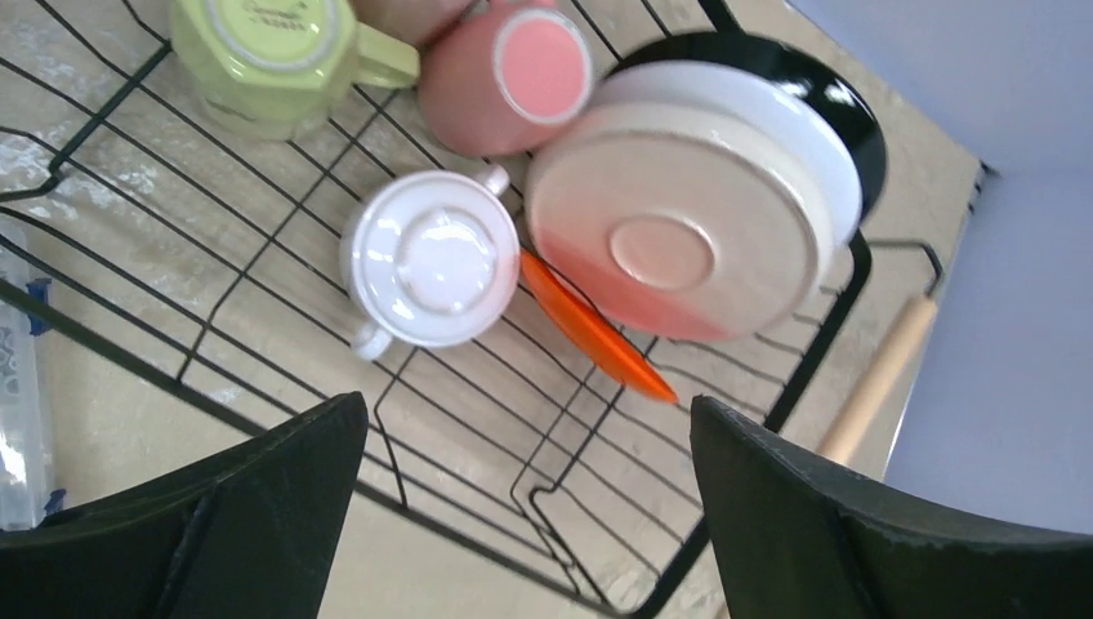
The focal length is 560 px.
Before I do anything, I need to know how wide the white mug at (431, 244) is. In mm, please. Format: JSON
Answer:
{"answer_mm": 108}
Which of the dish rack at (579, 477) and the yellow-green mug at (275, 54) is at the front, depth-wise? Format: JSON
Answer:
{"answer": "yellow-green mug"}
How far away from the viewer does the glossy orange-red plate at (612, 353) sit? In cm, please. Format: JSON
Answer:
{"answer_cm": 33.0}
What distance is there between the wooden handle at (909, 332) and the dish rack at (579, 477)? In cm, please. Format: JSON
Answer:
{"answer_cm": 28.6}
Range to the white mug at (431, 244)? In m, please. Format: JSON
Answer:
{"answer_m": 0.324}
